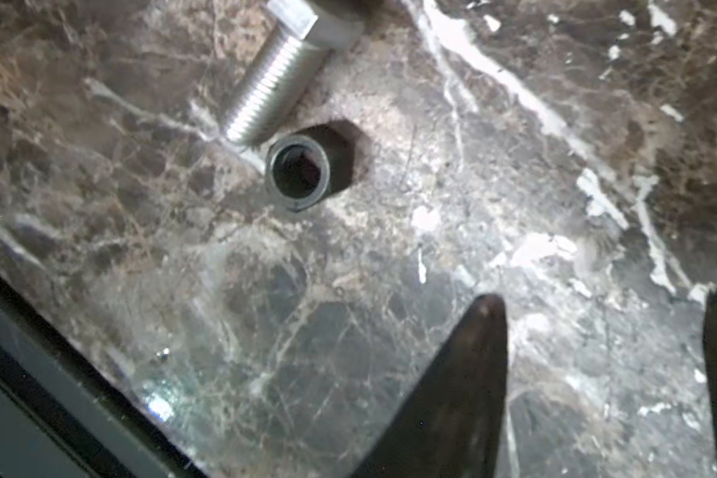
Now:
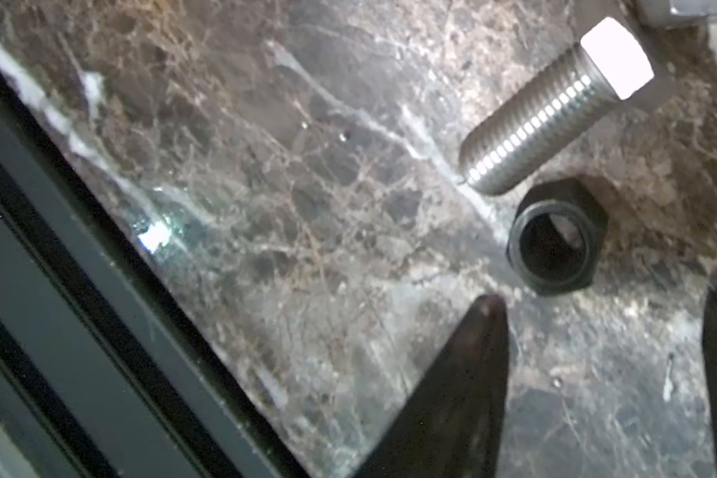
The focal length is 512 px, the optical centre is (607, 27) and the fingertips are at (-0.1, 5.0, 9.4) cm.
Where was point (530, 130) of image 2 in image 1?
[263, 89]
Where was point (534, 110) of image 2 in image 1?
[261, 74]
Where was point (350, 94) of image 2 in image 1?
[151, 103]
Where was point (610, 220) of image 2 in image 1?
[354, 149]
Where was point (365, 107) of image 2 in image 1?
[163, 111]
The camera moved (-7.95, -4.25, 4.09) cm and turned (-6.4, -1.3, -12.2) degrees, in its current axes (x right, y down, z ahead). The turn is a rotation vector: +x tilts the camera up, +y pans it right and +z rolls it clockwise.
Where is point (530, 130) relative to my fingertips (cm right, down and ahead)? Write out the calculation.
Same point in image 1: (263, 89)
Lens distortion: small
Without the rotation = (263, 89) rotated by (6.4, 1.3, 12.2) degrees = (280, -40)
Shift in x = 280 - 530 = -250 px
Pixels from centre = 280 - 607 = -327 px
Depth = (focal length * move right - pixels from centre * move ahead) / shift = (512 * (-7.95) - (-327) * 4.09) / (-250) = (-4070.4 - (-1337.43)) / (-250) = -2732.97 / (-250) = 10.9 cm
Right of the camera ~ -1.7 cm
Down from the camera ~ 2.0 cm
Offset = (right, down, depth) - fingertips = (-1.7, 2.0, 10.9) - (-0.1, 5.0, 9.4) = (-1.6, -3.0, 1.5) cm
Between the fingers? no
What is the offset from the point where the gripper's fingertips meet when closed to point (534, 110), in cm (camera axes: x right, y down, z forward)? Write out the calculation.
Same point in image 1: (261, 74)
Lens distortion: small
Without the rotation = (261, 74) rotated by (6.4, 1.3, 12.2) degrees = (280, -55)
Shift in x = 280 - 534 = -254 px
Pixels from centre = 280 - 607 = -327 px
Depth = (focal length * move right - pixels from centre * move ahead) / shift = (512 * (-7.95) - (-327) * 4.09) / (-254) = (-4070.4 - (-1337.43)) / (-254) = -2732.97 / (-254) = 10.8 cm
Right of the camera = (x - centre x) * depth / focal length = (534 - 607) * 10.8 / 512 = -1.5 cm
Down from the camera = (y - centre y) * depth / focal length = (110 - 27) * 10.8 / 512 = 1.8 cm
Offset = (right, down, depth) - fingertips = (-1.5, 1.8, 10.8) - (-0.1, 5.0, 9.4) = (-1.4, -3.2, 1.4) cm
Between the fingers? no
